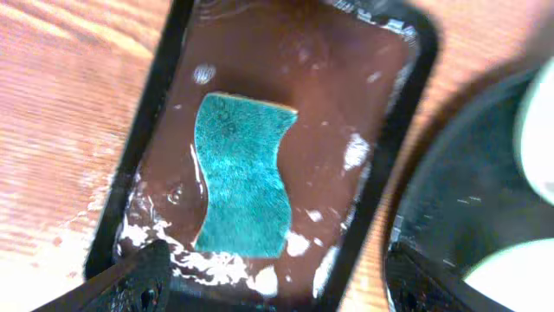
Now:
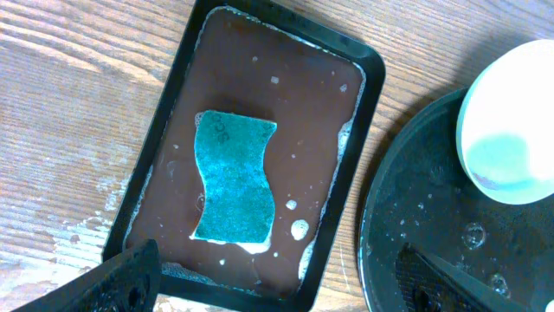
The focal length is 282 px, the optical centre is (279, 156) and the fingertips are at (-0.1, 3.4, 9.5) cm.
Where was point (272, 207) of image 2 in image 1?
[287, 212]
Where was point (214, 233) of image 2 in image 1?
[218, 244]
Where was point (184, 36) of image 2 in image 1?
out of view
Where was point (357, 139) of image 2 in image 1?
[398, 132]
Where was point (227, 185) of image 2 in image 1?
[233, 188]
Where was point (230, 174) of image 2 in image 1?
[237, 175]
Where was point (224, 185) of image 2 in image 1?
[230, 188]
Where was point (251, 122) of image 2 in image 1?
[264, 110]
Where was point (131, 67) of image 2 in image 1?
[114, 34]
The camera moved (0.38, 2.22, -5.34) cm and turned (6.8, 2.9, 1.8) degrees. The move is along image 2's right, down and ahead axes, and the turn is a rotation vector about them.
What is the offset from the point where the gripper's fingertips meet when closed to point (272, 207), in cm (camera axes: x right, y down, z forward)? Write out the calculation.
In image 1: (287, 212)
Lens distortion: small
Without the rotation = (287, 212) rotated by (-6.8, -2.9, -1.8) degrees = (275, 248)
Parallax in y = 248 - 207 = 41 px
Pixels from centre = 248 - 156 = 92 px
Depth = (focal length · move down - pixels from centre · move ahead) / parallax = (282 · 2.22 - 92 · (-5.34)) / 41 = (626.04 - (-491.28)) / 41 = 1117.32 / 41 = 27.3 cm
Right of the camera = (x - centre x) · depth / focal length = (272 - 279) · 27.3 / 282 = -0.7 cm
Down from the camera = (y - centre y) · depth / focal length = (207 - 156) · 27.3 / 282 = 4.9 cm
From the fingertips = (right, down, depth) - fingertips = (-0.7, 4.9, 27.3) - (-0.1, 3.4, 9.5) = (-0.6, 1.5, 17.8) cm
Between the fingers? no
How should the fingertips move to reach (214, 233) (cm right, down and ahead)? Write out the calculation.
In image 1: (218, 244)
Lens distortion: small
Without the rotation = (218, 244) rotated by (-6.8, -2.9, -1.8) degrees = (203, 286)
Parallax in y = 286 - 233 = 53 px
Pixels from centre = 286 - 156 = 130 px
Depth = (focal length · move down - pixels from centre · move ahead) / parallax = (282 · 2.22 - 130 · (-5.34)) / 53 = (626.04 - (-694.2)) / 53 = 1320.24 / 53 = 24.9 cm
Right of the camera = (x - centre x) · depth / focal length = (214 - 279) · 24.9 / 282 = -5.7 cm
Down from the camera = (y - centre y) · depth / focal length = (233 - 156) · 24.9 / 282 = 6.8 cm
From the fingertips = (right, down, depth) - fingertips = (-5.7, 6.8, 24.9) - (-0.1, 3.4, 9.5) = (-5.6, 3.4, 15.4) cm
Between the fingers? no
